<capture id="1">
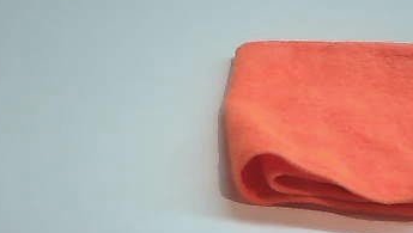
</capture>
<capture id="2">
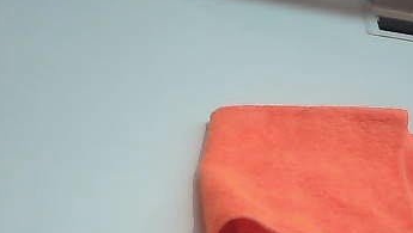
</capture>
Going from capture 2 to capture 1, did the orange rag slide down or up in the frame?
up
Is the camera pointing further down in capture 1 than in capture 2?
yes
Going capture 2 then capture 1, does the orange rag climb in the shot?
yes
